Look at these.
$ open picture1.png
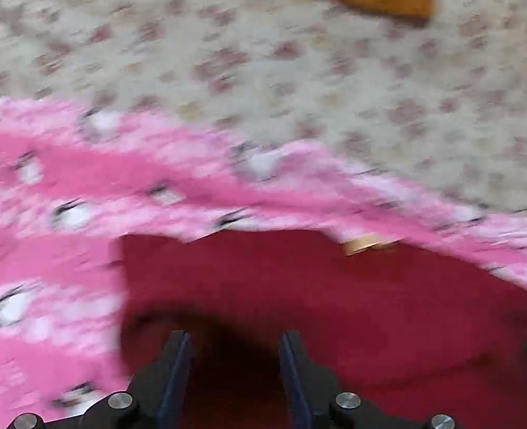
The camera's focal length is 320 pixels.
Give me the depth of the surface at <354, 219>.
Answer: ~14.9in
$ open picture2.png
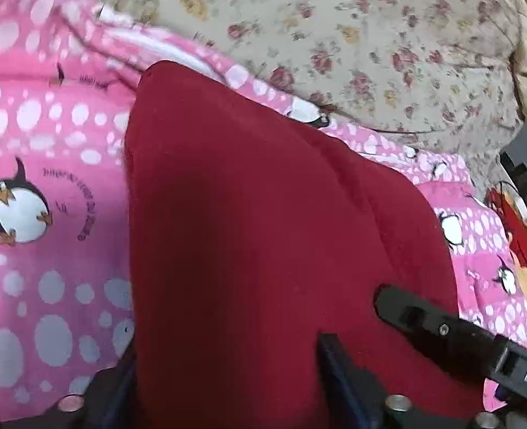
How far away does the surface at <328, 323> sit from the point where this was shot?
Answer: ~4.6in
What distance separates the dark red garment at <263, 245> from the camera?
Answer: ~4.4in
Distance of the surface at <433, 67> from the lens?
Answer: ~16.3in
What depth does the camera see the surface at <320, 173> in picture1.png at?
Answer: ~14.5in
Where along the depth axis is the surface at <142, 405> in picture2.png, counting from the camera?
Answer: ~3.0in
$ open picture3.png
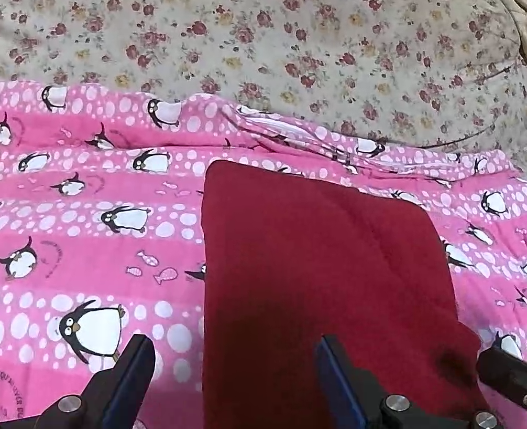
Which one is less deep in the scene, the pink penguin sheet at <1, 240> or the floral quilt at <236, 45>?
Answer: the pink penguin sheet
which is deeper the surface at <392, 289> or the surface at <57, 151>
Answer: the surface at <57, 151>
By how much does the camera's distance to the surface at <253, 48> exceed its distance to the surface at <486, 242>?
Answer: ~3.6in
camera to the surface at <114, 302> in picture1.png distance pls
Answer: ~9.3in
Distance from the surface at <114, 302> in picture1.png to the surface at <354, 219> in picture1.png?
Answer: ~11.0in
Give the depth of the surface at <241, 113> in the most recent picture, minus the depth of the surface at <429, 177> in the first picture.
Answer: 2.6in
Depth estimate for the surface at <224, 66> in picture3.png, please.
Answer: ~18.5in
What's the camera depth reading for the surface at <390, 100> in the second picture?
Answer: ~14.6in
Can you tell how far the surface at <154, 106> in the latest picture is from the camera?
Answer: ~16.5in
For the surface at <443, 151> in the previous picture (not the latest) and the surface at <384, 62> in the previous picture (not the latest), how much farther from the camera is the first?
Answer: ~3.8in
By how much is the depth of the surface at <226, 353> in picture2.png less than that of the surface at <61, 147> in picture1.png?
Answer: 10.1in
